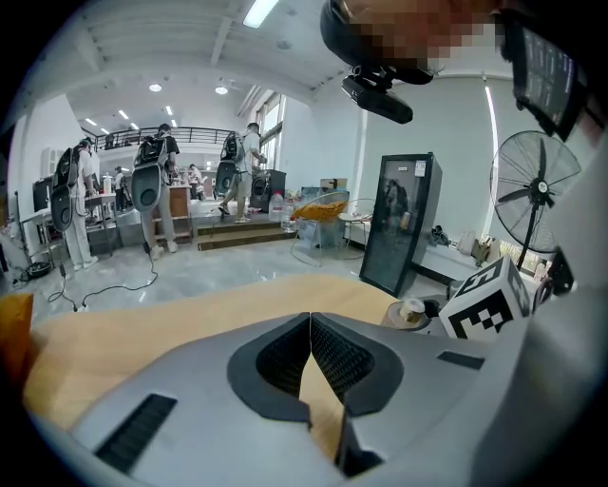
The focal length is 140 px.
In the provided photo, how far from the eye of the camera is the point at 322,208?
123.5 centimetres

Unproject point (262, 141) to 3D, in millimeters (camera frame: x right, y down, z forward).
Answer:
(-1580, -3679, 4429)

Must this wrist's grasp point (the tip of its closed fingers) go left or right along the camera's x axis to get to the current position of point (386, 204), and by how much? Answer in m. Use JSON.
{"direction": "right", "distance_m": 0.565}

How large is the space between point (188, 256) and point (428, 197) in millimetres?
2145

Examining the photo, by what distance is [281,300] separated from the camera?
0.895ft

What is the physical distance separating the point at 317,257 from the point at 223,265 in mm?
979

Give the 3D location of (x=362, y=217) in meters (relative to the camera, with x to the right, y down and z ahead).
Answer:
(0.820, -0.375, 2.002)

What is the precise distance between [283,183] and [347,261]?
2.017 metres

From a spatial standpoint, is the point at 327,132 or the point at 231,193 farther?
the point at 327,132

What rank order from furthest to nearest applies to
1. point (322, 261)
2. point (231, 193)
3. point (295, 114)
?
point (295, 114)
point (231, 193)
point (322, 261)

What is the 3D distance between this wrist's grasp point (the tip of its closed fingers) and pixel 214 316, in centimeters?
20.7

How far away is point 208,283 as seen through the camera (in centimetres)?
94.7

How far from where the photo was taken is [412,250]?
0.815 metres

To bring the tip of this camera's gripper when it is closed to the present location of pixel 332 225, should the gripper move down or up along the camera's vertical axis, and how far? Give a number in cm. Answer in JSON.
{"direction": "up", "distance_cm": 28.0}

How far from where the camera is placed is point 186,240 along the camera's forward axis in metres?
1.583

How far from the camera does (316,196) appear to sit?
1.755 metres

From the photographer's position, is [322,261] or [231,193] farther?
[231,193]

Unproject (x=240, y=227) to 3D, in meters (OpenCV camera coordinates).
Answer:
(-0.931, -0.215, 1.924)

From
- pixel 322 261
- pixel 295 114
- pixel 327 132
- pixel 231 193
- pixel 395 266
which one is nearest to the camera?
pixel 395 266

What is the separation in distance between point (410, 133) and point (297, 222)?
1.974 m

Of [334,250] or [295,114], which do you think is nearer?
[334,250]

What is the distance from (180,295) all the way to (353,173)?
233.4cm

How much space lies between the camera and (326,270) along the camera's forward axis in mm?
1326

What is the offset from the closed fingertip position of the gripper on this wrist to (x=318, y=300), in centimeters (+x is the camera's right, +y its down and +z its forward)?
(1.7, 6.4, 17.2)

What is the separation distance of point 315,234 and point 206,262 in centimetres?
129.0

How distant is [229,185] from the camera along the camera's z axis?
5.576ft

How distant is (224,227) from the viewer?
1.790m
